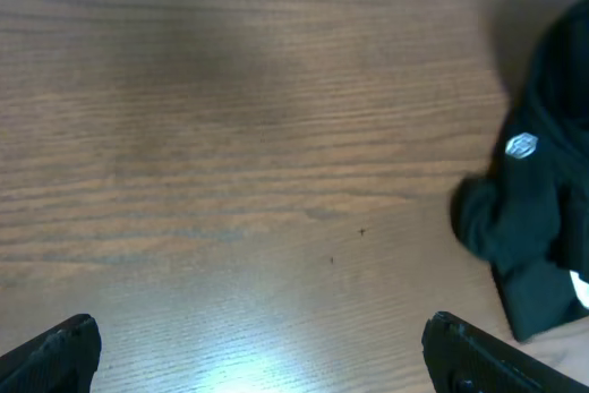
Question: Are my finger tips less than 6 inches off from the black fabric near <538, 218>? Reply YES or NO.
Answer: NO

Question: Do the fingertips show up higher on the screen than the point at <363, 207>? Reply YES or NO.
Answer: NO

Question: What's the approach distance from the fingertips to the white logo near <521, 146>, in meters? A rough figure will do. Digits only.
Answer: 0.27

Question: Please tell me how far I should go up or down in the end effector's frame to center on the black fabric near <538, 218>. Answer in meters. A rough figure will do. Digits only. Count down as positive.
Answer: 0.09

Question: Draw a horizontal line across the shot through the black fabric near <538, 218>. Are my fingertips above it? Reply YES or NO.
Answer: NO

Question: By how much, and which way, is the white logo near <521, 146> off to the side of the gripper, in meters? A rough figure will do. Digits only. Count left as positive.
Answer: -0.25

